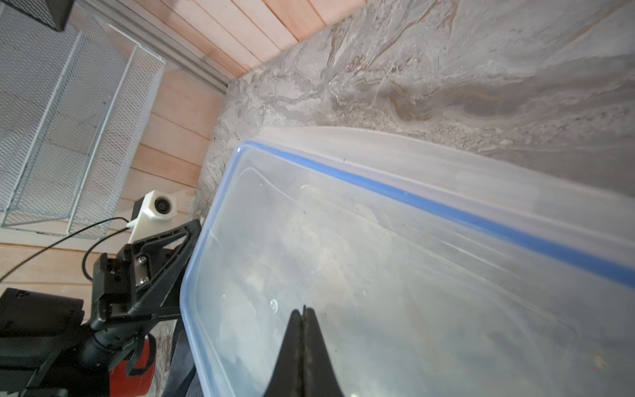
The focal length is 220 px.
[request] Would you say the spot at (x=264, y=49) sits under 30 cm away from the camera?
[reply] no
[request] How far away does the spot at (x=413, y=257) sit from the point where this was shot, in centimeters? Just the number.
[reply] 15.5
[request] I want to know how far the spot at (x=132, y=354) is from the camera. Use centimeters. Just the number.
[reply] 23.5
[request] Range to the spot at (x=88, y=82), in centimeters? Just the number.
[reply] 37.4
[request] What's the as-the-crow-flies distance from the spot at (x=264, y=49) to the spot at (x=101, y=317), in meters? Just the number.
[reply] 0.454
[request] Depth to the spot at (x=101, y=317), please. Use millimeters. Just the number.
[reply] 196
